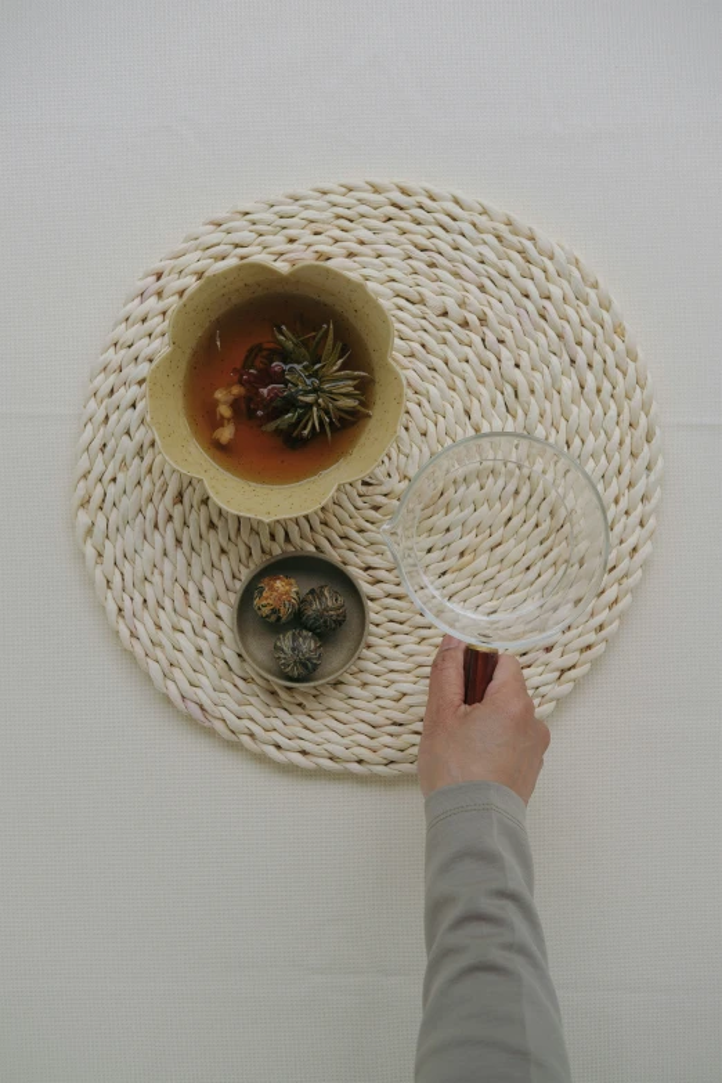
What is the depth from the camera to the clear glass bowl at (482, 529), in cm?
60.6
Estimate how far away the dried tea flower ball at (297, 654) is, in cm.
59.8
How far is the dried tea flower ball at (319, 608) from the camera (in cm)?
60.2
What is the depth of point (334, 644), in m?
0.617
